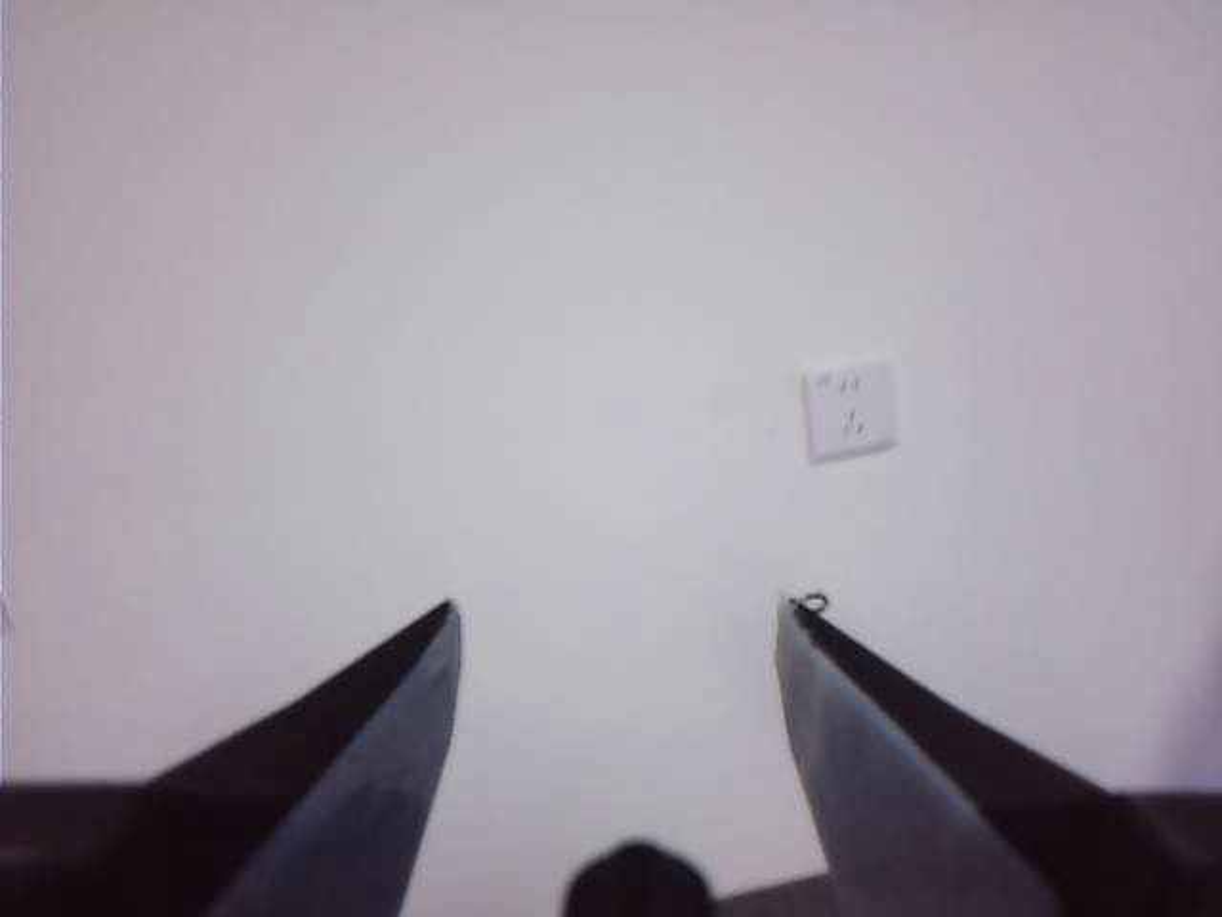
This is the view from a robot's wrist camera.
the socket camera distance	0.840 metres
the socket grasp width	0.094 metres
